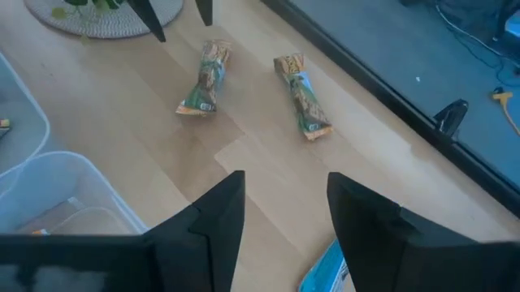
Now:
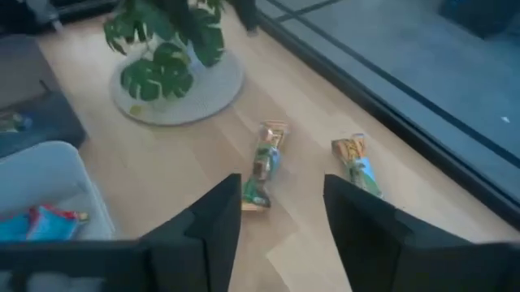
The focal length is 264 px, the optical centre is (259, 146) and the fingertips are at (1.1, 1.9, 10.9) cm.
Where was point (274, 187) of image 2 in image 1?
[218, 96]
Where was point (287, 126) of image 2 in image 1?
[230, 45]
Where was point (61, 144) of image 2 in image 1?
out of view
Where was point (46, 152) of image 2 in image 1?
out of view
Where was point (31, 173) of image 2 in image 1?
out of view
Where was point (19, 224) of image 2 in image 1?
out of view
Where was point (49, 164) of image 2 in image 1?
out of view
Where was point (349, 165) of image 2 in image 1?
[290, 78]
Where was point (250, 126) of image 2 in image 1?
[193, 43]
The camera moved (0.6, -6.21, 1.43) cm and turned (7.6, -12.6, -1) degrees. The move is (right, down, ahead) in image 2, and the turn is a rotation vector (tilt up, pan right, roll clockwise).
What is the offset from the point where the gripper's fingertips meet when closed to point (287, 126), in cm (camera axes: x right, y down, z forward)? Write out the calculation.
Match in image 1: (230, 45)
Lens distortion: small
With the camera's turn undone = (230, 45) rotated by (-7.6, 12.6, 1) degrees = (290, 83)
Shift in y = 83 - 126 = -43 px
Pixels from centre = 83 - 146 = -63 px
Depth = (focal length * move down - pixels from centre * move ahead) / shift = (264 * (-6.21) - (-63) * 1.43) / (-43) = (-1639.44 - (-90.09)) / (-43) = -1549.35 / (-43) = 36.0 cm
Right of the camera = (x - centre x) * depth / focal length = (287 - 259) * 36.0 / 264 = 3.8 cm
Down from the camera = (y - centre y) * depth / focal length = (126 - 146) * 36.0 / 264 = -2.7 cm
From the fingertips = (right, down, depth) - fingertips = (3.8, -2.7, 36.0) - (1.1, 1.9, 10.9) = (2.7, -4.6, 25.1) cm
Would closing now pinch that exact spot? no
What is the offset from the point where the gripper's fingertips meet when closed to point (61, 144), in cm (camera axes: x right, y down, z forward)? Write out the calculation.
Match in image 1: out of view, so can't triangulate
Estimated depth: about 23.1 cm
Right of the camera: about -17.6 cm
Down from the camera: about -0.1 cm
From the fingertips = (right, down, depth) - fingertips = (-17.6, -0.1, 23.1) - (1.1, 1.9, 10.9) = (-18.7, -2.0, 12.2) cm
Would closing now pinch that exact spot? no
